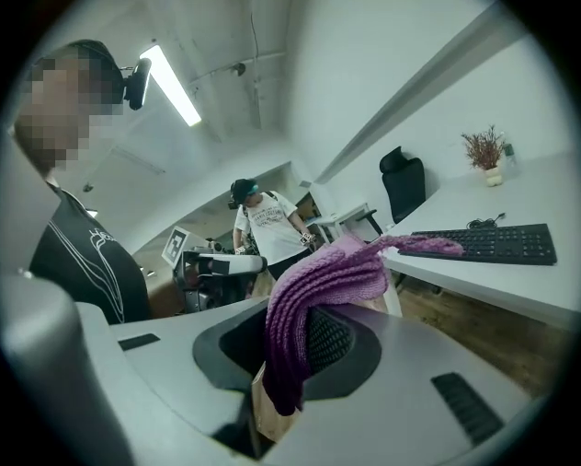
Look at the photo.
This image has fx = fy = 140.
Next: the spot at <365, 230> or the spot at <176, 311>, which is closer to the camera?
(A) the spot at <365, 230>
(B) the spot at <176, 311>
(B) the spot at <176, 311>
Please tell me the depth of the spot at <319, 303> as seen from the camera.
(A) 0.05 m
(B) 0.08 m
(B) 0.08 m
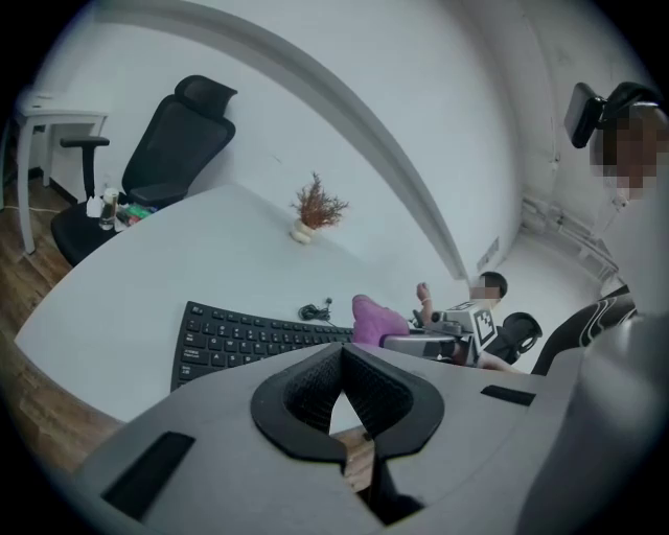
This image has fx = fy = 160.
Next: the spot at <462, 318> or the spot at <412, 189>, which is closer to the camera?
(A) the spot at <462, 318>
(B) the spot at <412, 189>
(A) the spot at <462, 318>
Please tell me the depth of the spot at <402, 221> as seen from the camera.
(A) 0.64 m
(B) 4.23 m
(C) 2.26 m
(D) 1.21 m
(D) 1.21 m
